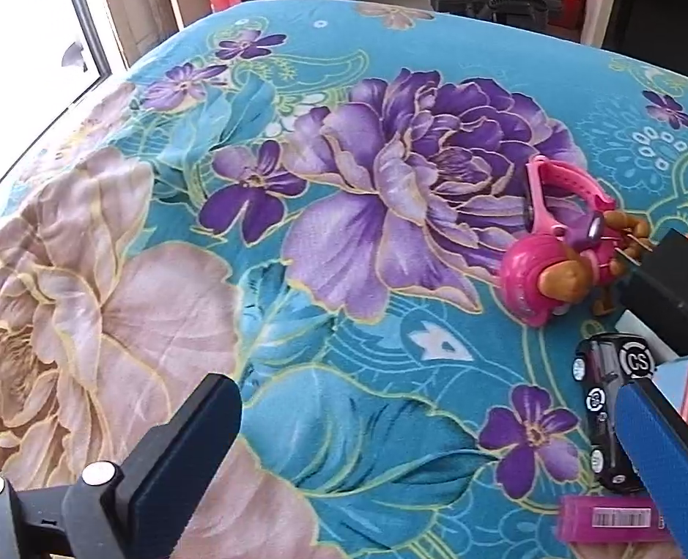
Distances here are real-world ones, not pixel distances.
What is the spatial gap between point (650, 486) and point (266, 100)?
32.3 centimetres

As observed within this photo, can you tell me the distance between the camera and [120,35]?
3.825 feet

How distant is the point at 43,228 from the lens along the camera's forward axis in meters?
0.26

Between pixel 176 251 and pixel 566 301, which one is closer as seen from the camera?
pixel 566 301

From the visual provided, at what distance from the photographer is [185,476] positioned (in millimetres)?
86

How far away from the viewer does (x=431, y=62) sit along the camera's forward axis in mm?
324

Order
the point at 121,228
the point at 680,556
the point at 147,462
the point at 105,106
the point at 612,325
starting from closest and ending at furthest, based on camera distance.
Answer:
the point at 147,462 < the point at 680,556 < the point at 612,325 < the point at 121,228 < the point at 105,106

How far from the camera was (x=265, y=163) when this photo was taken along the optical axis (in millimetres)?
270

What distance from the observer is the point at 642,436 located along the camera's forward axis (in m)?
0.08

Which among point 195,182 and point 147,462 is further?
point 195,182

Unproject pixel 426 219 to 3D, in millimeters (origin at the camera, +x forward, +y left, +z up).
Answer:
(238, -44, 32)

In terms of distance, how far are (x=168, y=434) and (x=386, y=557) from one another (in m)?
0.11

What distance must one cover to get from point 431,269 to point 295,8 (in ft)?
1.13

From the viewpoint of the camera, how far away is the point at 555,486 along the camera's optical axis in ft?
0.51

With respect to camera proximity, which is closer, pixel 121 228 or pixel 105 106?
pixel 121 228

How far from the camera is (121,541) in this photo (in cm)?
5.7

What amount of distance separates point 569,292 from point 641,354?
0.04m

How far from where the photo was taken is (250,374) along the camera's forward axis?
7.87 inches

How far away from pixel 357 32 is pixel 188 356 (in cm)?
31.1

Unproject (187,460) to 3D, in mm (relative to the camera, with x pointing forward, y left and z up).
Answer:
(88, 35, -39)

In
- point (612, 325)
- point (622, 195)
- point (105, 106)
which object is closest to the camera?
point (612, 325)

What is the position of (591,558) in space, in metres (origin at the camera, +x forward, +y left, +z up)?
(0.134, -0.092, -0.115)

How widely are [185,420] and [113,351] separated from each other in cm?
14.8
